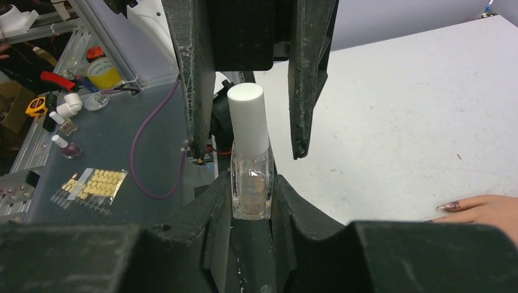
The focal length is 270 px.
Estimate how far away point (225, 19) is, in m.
0.150
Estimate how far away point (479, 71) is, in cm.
61.9
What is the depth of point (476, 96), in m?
0.578
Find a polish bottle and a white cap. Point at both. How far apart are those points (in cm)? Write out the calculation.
Polish bottle: pixel (252, 155), depth: about 12.1 cm
White cap: pixel (245, 94), depth: about 10.7 cm
Offset across the image: about 2.5 cm
Depth offset = 12.1 - 10.7 = 1.4 cm
Straight-line distance = sqrt(offset across the image^2 + depth offset^2) = sqrt(2.5^2 + 1.4^2) = 2.9 cm
